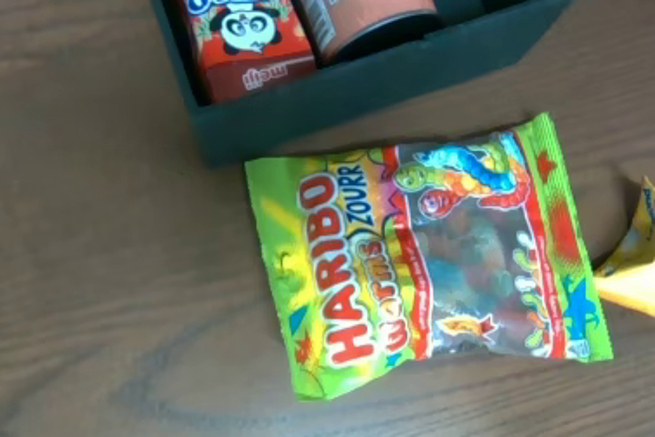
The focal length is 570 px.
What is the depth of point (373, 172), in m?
0.315
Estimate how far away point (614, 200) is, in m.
0.337
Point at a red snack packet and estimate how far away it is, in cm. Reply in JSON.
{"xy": [253, 51], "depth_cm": 29.5}
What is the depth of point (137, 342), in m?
0.330
